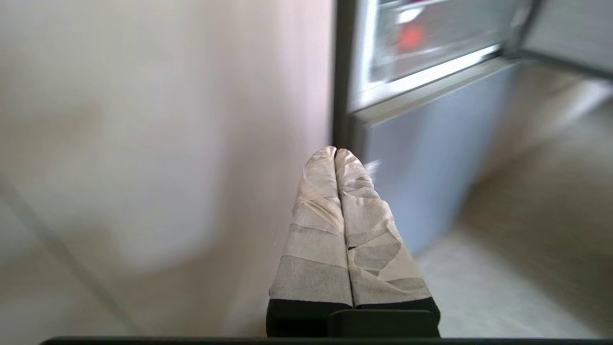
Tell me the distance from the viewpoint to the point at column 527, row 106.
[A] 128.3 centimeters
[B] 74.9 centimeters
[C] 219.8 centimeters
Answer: [A] 128.3 centimeters
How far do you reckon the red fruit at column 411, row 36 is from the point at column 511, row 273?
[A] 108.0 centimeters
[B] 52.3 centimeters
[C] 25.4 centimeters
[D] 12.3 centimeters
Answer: [A] 108.0 centimeters
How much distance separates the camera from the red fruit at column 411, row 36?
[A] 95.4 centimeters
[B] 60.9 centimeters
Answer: [B] 60.9 centimeters
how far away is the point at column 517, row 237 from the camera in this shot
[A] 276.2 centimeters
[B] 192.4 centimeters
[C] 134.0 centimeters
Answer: [C] 134.0 centimeters
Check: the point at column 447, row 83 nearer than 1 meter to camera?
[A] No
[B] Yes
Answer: [B] Yes
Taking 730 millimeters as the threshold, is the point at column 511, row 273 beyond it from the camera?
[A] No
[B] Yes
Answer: [B] Yes
